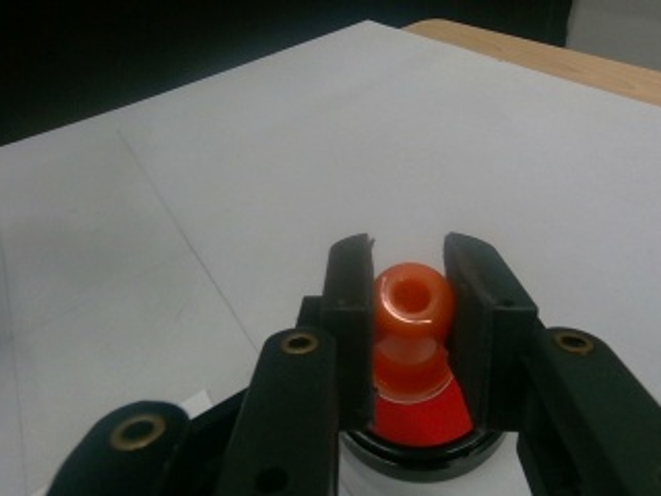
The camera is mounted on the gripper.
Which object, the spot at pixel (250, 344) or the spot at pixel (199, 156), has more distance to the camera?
The spot at pixel (199, 156).
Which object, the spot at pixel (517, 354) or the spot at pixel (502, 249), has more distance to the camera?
The spot at pixel (502, 249).
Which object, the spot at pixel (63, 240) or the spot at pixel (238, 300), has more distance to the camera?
The spot at pixel (63, 240).
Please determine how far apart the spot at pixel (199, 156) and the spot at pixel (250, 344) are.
~184 millimeters.
